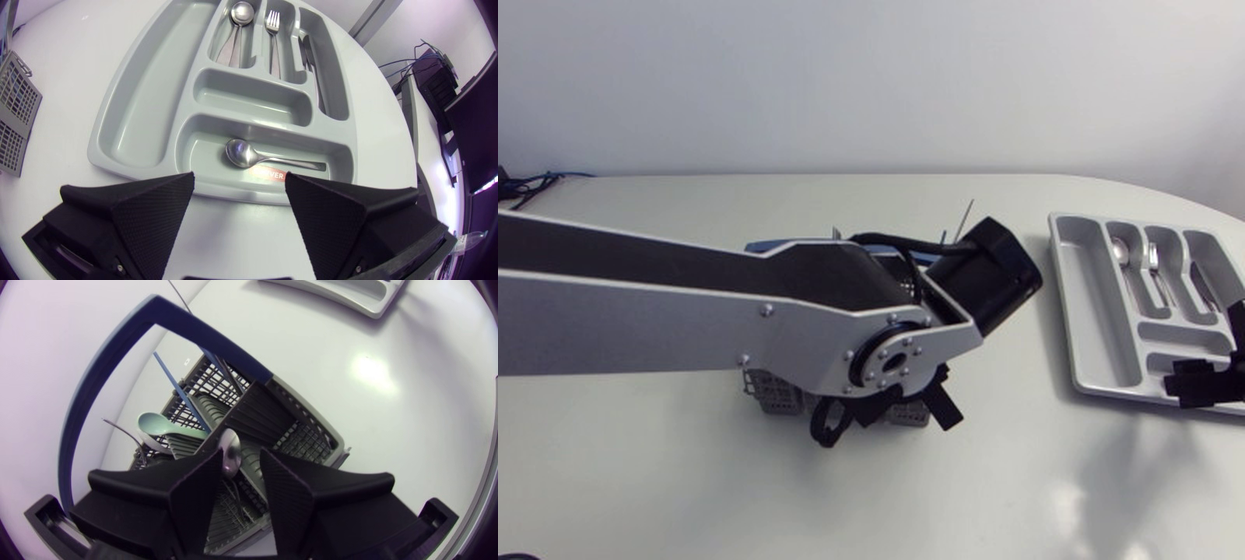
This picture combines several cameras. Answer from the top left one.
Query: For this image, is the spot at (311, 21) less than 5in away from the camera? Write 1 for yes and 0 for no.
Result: 0
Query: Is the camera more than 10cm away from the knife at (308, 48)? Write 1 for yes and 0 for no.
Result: 1
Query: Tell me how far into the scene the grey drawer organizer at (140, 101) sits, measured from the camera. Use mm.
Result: roughly 182mm
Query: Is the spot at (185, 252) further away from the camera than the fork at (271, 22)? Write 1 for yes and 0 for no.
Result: 0
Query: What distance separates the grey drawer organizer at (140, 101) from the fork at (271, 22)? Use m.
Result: roughly 0.275m
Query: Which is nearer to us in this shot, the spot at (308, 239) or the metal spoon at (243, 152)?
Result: the spot at (308, 239)
